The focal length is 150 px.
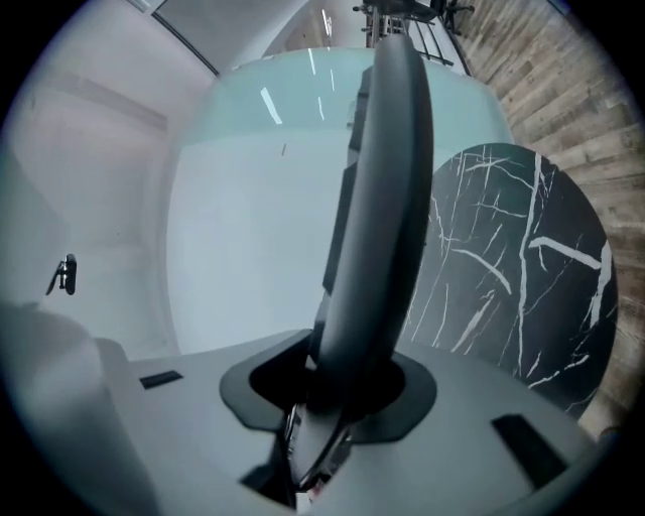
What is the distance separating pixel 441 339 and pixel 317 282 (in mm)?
639

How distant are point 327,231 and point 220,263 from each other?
0.754 m

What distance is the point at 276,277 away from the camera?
0.858 meters

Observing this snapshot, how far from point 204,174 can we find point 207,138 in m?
0.317

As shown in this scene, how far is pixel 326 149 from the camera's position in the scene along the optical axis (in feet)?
2.386

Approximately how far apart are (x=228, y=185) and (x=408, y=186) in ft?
3.670

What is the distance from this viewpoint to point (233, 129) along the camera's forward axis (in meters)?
0.786

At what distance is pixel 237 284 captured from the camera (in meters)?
0.910

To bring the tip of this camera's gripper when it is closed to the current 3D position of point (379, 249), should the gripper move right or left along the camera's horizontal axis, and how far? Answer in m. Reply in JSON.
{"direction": "right", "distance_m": 0.024}

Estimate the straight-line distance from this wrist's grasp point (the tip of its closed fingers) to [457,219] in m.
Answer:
0.375

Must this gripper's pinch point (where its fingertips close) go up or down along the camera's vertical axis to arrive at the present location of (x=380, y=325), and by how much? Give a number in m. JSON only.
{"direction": "up", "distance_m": 0.028}

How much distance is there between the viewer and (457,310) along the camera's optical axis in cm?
23.3

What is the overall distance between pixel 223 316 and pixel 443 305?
1285mm

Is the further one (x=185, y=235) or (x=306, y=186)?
(x=185, y=235)

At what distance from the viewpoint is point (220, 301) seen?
0.957m

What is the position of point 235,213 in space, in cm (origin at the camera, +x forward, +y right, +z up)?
(85.4, -56.1, 26.8)

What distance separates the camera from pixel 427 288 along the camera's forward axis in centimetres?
36.1

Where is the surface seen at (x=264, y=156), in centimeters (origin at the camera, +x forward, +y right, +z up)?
(78.3, -36.3, 59.5)

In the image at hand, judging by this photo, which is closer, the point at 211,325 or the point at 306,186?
the point at 306,186

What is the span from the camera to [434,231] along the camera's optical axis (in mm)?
374

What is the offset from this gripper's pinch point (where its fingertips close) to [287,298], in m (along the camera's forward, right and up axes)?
(0.758, -0.214, -0.198)

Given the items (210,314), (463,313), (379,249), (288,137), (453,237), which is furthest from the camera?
(210,314)

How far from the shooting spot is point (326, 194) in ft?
2.493

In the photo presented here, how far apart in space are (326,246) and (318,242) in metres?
0.043

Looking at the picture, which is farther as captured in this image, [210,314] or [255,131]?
[210,314]

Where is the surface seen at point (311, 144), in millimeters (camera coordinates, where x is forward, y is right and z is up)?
(735, -74, 618)

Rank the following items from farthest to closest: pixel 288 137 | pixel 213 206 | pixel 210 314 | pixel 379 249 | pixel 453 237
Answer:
1. pixel 210 314
2. pixel 213 206
3. pixel 288 137
4. pixel 453 237
5. pixel 379 249
